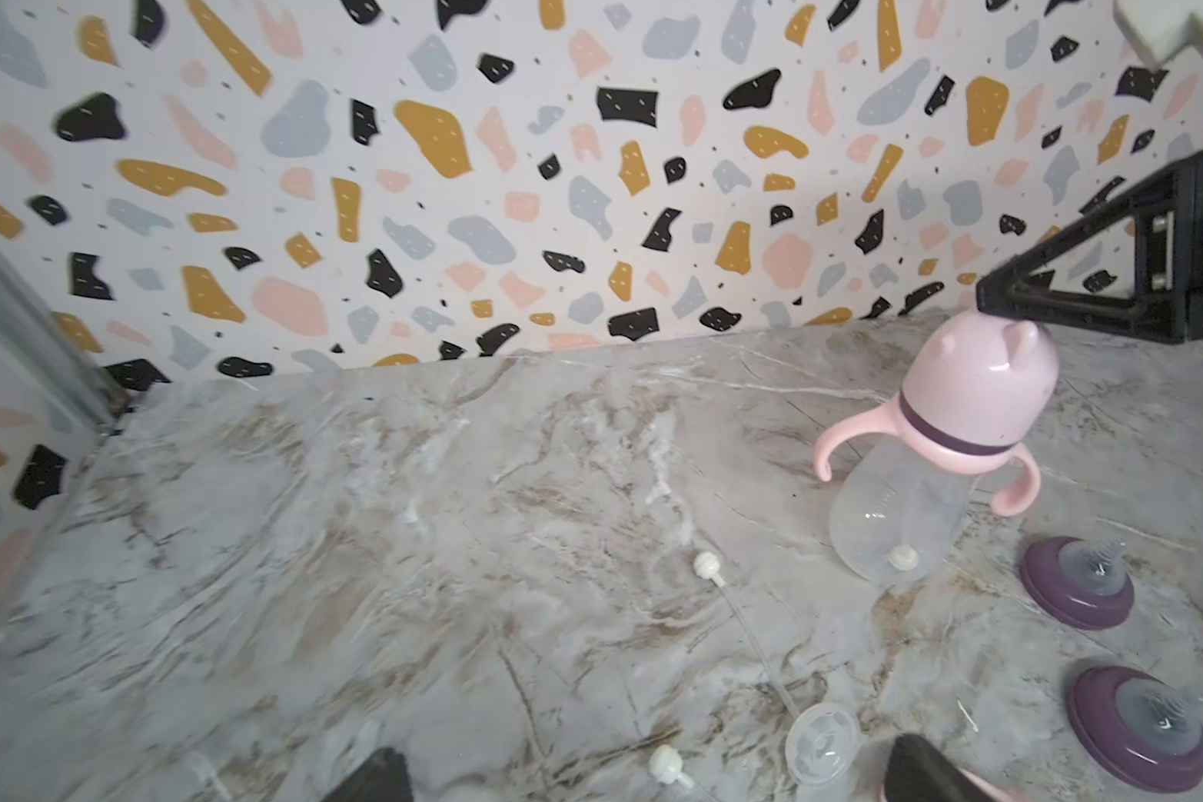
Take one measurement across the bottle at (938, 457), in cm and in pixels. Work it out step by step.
Real span ≈ 18.5 cm
Opposite edges: (836, 551), (1055, 351)
Apparent span = √((1055 - 836)² + (551 - 351)²) = 297 px
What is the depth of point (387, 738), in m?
0.31
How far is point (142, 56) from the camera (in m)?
0.34
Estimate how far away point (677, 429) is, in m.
0.48
